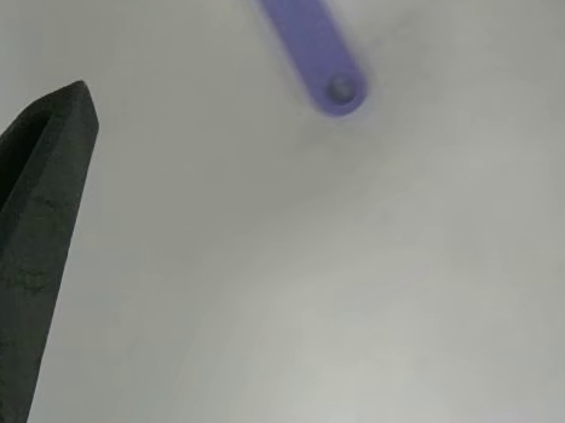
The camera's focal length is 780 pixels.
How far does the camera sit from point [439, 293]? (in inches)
10.4 inches

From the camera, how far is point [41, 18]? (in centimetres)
25.4 centimetres

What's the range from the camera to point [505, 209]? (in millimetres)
264 millimetres

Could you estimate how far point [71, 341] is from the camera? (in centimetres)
25.6 centimetres

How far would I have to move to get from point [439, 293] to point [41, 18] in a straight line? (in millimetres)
159 millimetres

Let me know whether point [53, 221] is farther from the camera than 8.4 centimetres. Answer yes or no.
Yes

